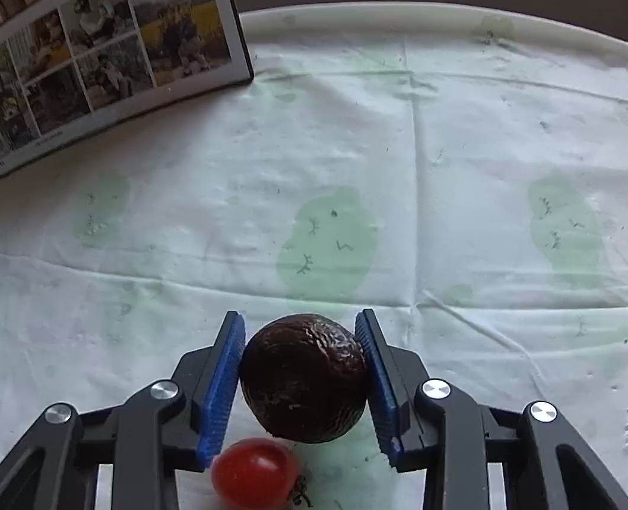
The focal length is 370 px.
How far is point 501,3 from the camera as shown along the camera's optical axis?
439 millimetres

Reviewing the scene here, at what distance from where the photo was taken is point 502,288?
0.144m

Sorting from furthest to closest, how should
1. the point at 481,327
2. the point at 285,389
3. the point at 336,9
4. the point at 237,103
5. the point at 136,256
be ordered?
the point at 336,9
the point at 237,103
the point at 136,256
the point at 481,327
the point at 285,389

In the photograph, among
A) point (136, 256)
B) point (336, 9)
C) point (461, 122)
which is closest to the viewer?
point (136, 256)

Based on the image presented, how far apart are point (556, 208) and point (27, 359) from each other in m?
0.299

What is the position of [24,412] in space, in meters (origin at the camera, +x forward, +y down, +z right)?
(0.132, 0.087, -0.149)

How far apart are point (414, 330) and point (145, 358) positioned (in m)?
0.116

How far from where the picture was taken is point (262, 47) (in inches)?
11.88

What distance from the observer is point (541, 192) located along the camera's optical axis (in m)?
0.168

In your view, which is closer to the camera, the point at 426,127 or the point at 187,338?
the point at 187,338

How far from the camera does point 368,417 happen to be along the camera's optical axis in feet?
0.405

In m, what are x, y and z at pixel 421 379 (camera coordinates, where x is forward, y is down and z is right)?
(0.084, 0.031, 0.027)

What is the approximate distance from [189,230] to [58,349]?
0.326 ft

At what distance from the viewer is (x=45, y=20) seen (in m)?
0.200

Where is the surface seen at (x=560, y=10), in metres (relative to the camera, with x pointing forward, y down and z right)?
(0.412, -0.404, 0.432)

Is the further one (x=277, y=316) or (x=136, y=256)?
(x=136, y=256)

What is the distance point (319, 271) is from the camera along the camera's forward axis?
16.3 cm

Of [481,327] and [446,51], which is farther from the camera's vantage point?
[446,51]

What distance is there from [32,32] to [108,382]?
30.0 centimetres

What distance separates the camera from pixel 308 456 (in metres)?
0.118

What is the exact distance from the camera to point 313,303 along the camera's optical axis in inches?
6.08

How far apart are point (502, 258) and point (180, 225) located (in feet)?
0.541

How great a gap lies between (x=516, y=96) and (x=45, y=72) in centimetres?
38.9
